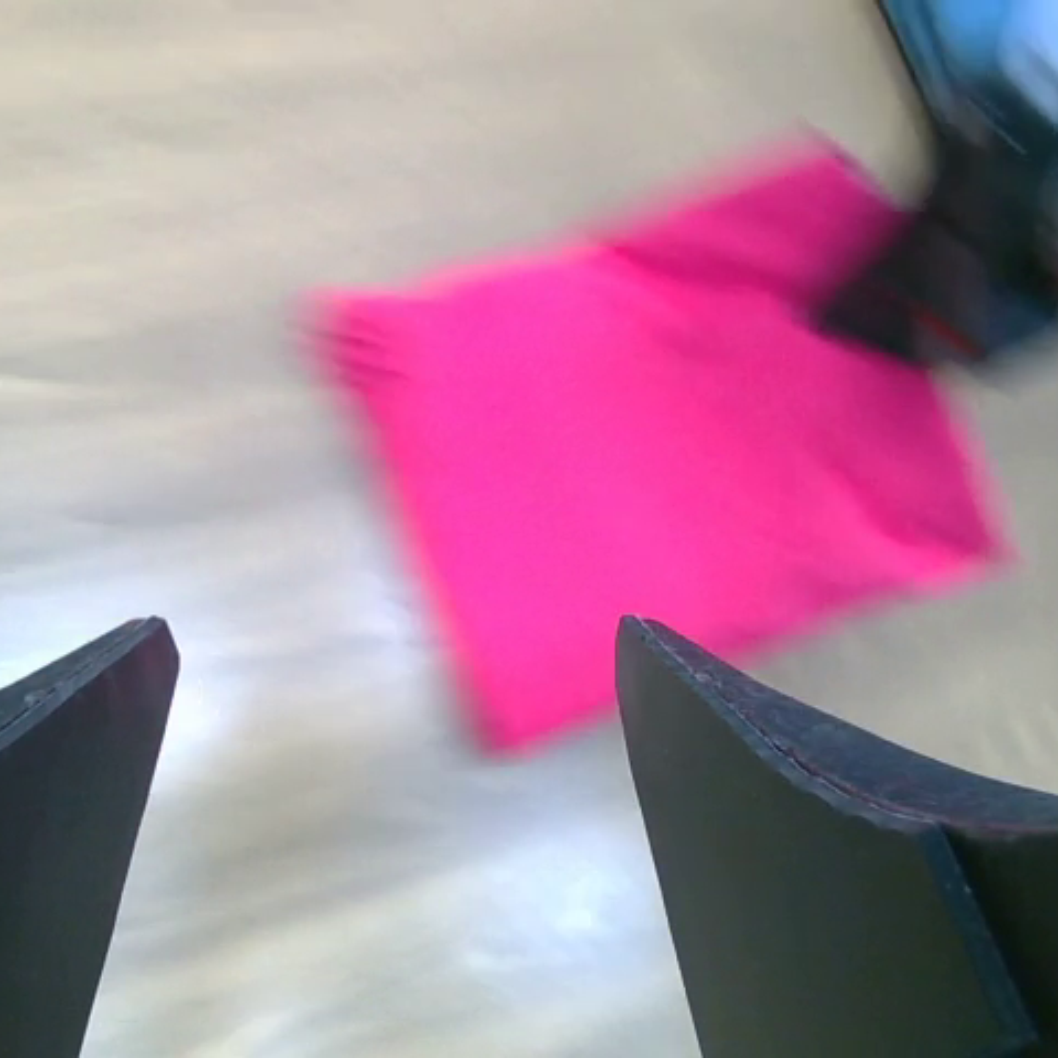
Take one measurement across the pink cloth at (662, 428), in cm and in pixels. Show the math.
Physical size ~ 20.9 cm
Edge pixels: (592, 238), (747, 658)
Size in pixels = sqrt((747 - 592)**2 + (658 - 238)**2) = 448 px
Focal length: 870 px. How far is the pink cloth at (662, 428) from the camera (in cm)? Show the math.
Distance = focal length * physical size / size in pixels = 870 * 20.9 / 448 = 40.6 cm
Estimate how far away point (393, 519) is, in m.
0.377
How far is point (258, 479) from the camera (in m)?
0.370
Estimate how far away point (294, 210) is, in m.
0.400
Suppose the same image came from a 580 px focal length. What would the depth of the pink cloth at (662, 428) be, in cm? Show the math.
Distance = focal length * physical size / size in pixels = 580 * 20.9 / 448 = 27.1 cm
